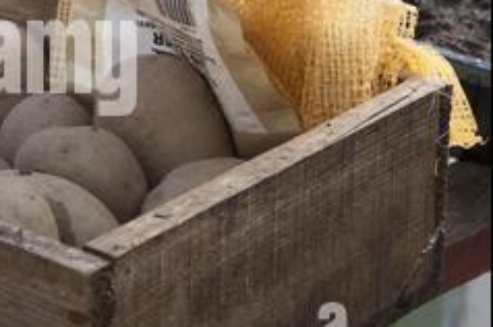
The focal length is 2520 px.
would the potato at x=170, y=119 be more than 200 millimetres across nope
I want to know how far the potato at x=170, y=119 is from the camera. Roughly 143.7 centimetres.
